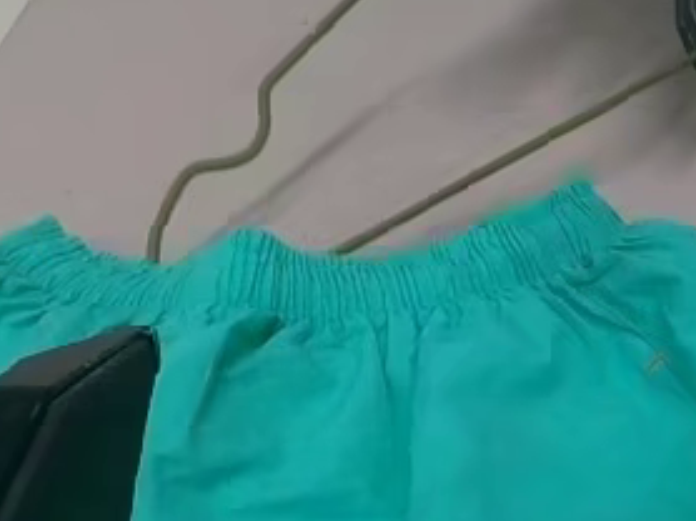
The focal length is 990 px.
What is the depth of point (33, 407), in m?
0.078
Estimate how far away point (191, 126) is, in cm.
43.2
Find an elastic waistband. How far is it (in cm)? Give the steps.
Pixel: (552, 236)
Edges: (36, 282), (615, 241)
Span in pixels = sqrt((615 - 36)^2 + (282 - 241)^2) = 580 px
True span: about 19.7 cm
Depth = focal length * true span / span in pixels = 990 * 19.7 / 580 = 33.6 cm
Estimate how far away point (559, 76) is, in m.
0.436
